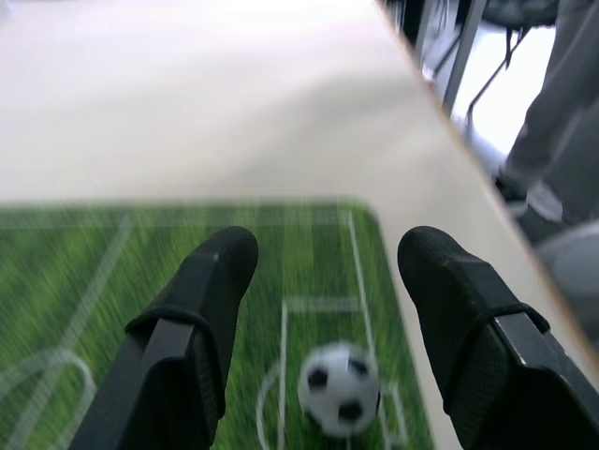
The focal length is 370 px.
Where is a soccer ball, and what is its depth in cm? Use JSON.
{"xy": [338, 386], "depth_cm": 11.2}
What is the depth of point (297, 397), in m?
0.12
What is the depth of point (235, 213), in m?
0.19
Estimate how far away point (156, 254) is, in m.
0.17
